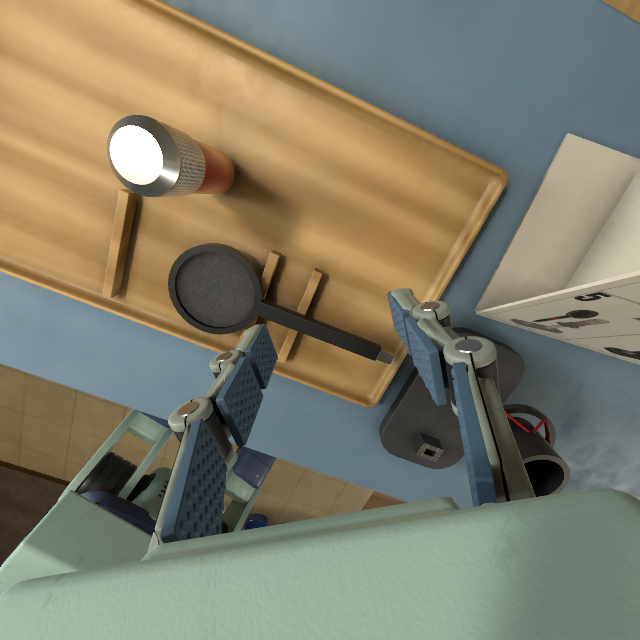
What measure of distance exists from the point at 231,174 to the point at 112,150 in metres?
0.131

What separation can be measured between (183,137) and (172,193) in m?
0.038

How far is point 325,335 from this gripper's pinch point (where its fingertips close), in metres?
0.185

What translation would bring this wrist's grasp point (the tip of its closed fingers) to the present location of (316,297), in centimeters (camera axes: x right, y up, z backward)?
(-0.9, 3.7, -19.8)

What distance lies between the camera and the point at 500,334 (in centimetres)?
38.4

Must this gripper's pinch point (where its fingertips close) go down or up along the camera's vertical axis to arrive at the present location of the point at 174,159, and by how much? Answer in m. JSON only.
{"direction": "up", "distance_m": 0.111}

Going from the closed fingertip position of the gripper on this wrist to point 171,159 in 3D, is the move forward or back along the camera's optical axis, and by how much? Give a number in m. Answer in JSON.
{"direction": "forward", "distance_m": 0.026}

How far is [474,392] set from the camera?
8.6 cm

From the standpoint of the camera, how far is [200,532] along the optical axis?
83 mm

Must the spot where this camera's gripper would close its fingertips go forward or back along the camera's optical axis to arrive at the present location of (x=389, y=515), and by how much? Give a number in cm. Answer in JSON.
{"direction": "back", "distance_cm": 12.1}

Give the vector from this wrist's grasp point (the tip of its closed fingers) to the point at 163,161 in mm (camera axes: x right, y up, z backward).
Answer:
(-101, 107, -23)

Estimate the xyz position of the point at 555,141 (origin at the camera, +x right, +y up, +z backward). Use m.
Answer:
(0.229, 0.174, -0.308)

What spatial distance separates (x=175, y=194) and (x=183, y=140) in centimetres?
3.5

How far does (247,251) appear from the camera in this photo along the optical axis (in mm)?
351

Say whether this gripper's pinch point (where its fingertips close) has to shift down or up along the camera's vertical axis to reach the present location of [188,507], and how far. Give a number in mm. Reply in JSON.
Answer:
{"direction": "down", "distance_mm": 37}

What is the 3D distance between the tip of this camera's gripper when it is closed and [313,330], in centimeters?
18.3

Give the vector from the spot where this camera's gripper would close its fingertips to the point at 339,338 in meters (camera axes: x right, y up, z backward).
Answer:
(0.016, -0.010, -0.185)

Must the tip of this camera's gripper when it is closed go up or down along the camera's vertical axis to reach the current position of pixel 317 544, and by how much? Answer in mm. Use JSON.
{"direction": "down", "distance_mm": 19}

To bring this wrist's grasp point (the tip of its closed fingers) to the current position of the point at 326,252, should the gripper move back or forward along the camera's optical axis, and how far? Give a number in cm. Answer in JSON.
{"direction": "forward", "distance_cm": 17.9}

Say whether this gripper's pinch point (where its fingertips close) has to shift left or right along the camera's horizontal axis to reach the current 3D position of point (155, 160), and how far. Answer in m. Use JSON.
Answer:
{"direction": "left", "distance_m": 0.105}
